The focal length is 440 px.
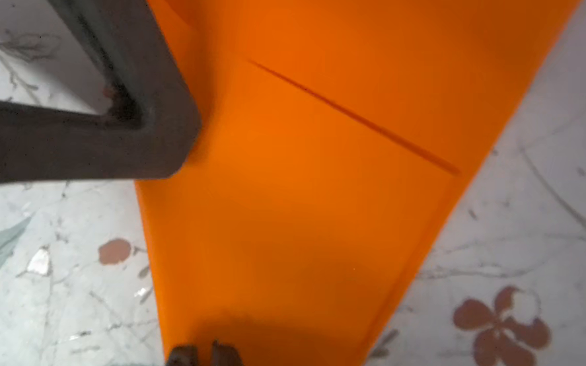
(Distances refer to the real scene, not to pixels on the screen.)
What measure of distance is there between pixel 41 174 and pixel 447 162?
0.271 feet

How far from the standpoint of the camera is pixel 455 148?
0.105m

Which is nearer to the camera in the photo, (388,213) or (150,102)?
(150,102)

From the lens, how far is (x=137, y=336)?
10.3cm

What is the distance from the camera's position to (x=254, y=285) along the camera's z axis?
10.2 centimetres

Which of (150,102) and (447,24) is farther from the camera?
(447,24)

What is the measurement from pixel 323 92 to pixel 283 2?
0.074 ft

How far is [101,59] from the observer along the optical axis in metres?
0.080

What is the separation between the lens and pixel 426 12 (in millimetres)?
104

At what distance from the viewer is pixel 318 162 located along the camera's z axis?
0.103 metres

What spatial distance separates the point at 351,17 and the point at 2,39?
88mm

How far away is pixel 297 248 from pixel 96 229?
0.047 meters

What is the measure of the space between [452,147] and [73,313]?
0.093 metres

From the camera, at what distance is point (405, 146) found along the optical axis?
104mm

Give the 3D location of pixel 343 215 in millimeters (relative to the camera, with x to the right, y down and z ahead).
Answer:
(10, 6, 103)

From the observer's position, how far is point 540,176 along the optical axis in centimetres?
10.6

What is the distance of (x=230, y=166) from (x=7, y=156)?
0.050 m

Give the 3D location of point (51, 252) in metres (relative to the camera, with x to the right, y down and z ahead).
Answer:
(-0.059, 0.016, 0.101)

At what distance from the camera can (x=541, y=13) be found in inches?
4.16

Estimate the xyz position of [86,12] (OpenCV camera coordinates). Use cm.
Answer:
(-3.5, -2.7, 6.7)

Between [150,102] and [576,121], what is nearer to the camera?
[150,102]
